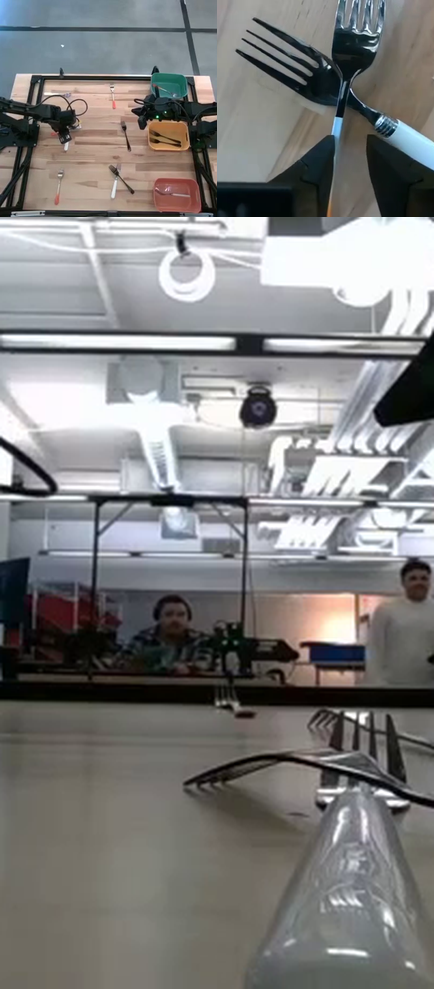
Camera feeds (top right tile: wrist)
Q: tool tip to the white-handled fork at <423, 150>, distance please
(A) 14.1cm (B) 27.4cm (C) 3.8cm (D) 7.3cm
A: (C)
